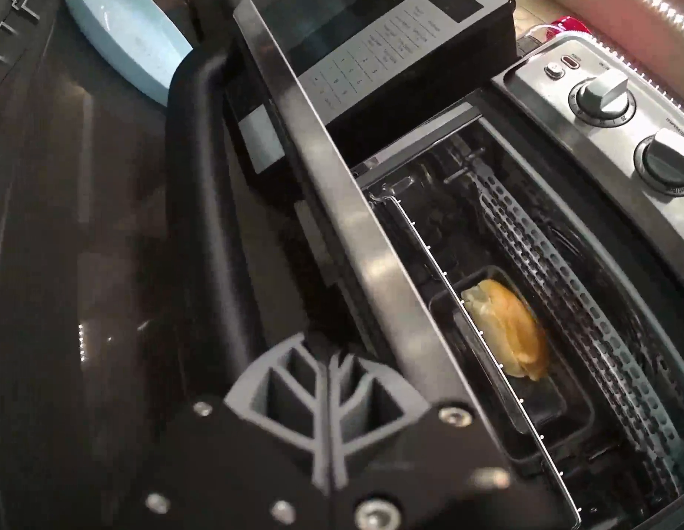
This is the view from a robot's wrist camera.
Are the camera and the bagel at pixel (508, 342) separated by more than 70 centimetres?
No.
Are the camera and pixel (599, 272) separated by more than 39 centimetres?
No.
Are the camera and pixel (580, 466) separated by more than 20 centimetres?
Yes.
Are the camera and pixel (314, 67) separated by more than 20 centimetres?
Yes.
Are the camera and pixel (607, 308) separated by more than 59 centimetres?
No.
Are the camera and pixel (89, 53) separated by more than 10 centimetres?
Yes.
